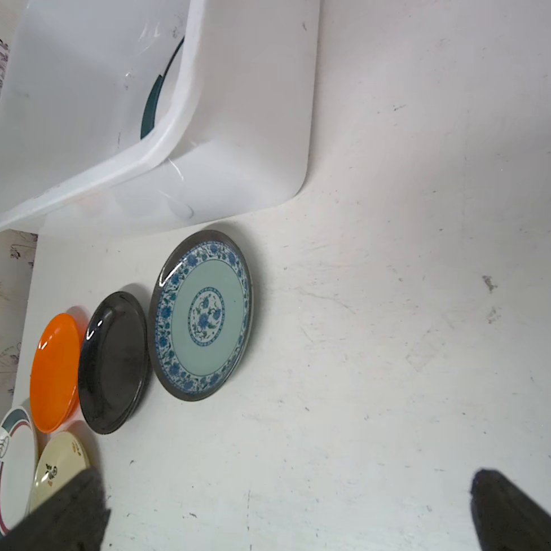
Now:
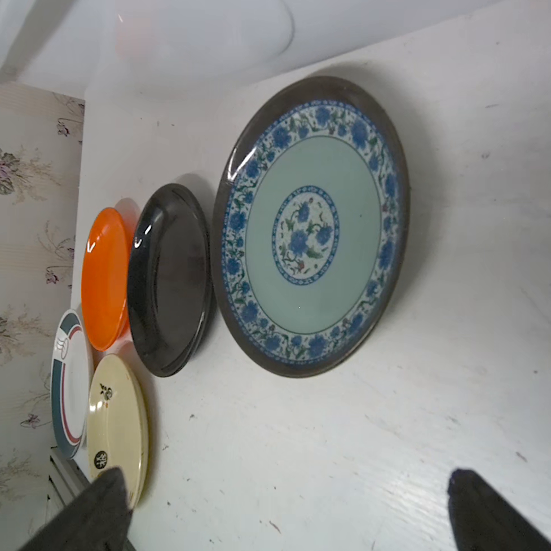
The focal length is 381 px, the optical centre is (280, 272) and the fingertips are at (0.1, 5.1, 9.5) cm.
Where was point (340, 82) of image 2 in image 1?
[219, 233]
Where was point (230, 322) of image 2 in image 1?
[162, 377]
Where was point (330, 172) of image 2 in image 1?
[218, 279]
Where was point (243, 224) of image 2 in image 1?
[169, 314]
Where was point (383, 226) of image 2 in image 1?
[244, 305]
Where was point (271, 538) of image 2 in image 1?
[191, 525]
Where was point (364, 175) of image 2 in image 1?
[235, 279]
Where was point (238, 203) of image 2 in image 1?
[166, 300]
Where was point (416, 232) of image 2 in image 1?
[259, 307]
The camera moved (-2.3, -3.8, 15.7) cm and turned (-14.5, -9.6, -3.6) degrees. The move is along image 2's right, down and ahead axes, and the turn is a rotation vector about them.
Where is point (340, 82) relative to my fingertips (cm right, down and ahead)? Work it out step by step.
In image 1: (219, 233)
Lens distortion: small
With the camera's turn undone = (219, 233) rotated by (14.5, 9.6, 3.6) degrees = (288, 130)
Disparity in x = 288 - 340 = -52 px
Pixels from centre = 288 - 280 = 8 px
Depth = (focal length × move right - pixels from centre × move ahead) / disparity = (381 × (-2.3) - 8 × 15.7) / (-52) = (-876.3 - 125.6) / (-52) = -1001.9 / (-52) = 19.3 cm
Right of the camera ≈ 3.0 cm
Down from the camera ≈ -9.0 cm
From the fingertips = (right, down, depth) - fingertips = (3.0, -9.0, 19.3) - (0.1, 5.1, 9.5) = (2.9, -14.1, 9.8) cm
Between the fingers? no
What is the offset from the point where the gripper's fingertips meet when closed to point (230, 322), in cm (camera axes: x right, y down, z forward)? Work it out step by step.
In image 1: (162, 377)
Lens distortion: small, but non-square pixels can throw off triangulation
Estimated depth ≈ 24.8 cm
Right of the camera ≈ -3.2 cm
Down from the camera ≈ 3.0 cm
From the fingertips = (right, down, depth) - fingertips = (-3.2, 3.0, 24.8) - (0.1, 5.1, 9.5) = (-3.3, -2.1, 15.3) cm
Between the fingers? no
